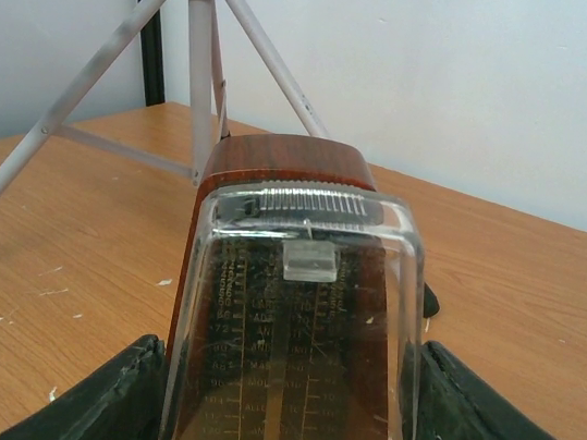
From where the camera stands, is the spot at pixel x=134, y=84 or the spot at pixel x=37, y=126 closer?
The spot at pixel x=37, y=126.

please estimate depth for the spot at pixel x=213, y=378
76 millimeters.

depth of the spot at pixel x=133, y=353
81 millimeters.

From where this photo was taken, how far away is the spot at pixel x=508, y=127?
519 millimeters.

